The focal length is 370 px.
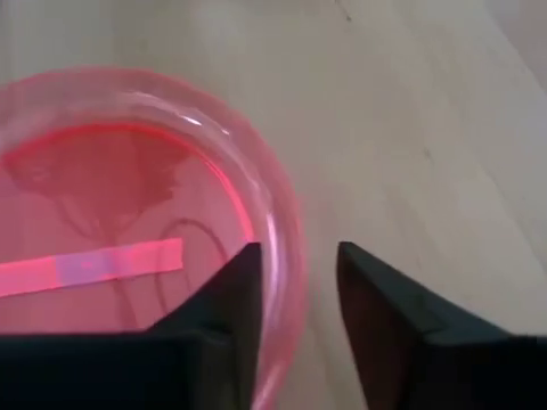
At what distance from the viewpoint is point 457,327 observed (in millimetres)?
62

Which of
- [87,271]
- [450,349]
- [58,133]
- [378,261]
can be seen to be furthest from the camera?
[58,133]

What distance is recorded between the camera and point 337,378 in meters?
0.121

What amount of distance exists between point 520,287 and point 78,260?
16.0 centimetres

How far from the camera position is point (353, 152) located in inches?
6.03

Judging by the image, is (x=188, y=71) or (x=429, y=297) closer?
(x=429, y=297)

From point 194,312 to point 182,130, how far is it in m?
0.102

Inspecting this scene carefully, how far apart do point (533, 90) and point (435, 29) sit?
2.08 inches

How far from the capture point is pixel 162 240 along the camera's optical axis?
13.4cm

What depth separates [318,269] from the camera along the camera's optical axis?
0.134m

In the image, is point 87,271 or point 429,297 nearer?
point 429,297

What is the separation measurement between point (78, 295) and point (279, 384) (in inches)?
2.93

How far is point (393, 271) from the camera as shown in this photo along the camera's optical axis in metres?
0.086

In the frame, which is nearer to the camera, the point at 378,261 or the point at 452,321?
the point at 452,321

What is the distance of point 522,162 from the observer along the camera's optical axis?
0.512 feet

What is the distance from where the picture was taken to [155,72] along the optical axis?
6.39 inches

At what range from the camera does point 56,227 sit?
0.133 metres

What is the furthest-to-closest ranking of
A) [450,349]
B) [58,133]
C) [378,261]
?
[58,133], [378,261], [450,349]

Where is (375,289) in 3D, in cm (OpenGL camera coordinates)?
(2.1, -1.7, -7.7)

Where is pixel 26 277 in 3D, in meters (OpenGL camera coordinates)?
(-0.086, -0.025, -0.126)

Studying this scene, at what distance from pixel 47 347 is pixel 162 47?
16.1cm

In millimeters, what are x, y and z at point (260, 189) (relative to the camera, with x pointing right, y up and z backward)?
(-5, 6, -144)

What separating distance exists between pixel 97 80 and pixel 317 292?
128 millimetres
